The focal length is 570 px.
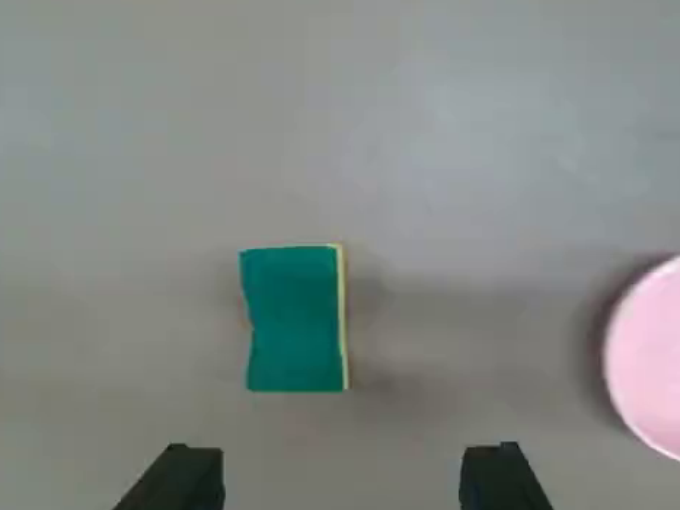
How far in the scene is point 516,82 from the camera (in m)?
0.371

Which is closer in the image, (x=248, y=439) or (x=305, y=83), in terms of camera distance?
(x=305, y=83)

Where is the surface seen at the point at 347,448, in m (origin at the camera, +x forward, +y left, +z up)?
(0.413, -0.006, -0.143)

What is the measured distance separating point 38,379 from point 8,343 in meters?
0.037

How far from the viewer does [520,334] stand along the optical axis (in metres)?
0.384

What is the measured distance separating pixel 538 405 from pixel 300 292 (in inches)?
7.31

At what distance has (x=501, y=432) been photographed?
39.2 cm

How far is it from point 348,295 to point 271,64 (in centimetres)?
16.9

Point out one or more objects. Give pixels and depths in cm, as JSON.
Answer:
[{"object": "sponge", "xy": [293, 318], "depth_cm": 39.0}]

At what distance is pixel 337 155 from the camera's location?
0.396 m

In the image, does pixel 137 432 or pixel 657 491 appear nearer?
pixel 657 491

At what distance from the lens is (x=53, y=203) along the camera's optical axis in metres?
0.436

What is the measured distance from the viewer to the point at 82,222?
433mm

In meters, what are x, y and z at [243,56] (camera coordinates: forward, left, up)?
(0.401, 0.066, 0.138)

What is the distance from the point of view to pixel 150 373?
43.5 centimetres

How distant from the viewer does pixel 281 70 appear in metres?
0.398

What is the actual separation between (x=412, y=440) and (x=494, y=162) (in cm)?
20.7
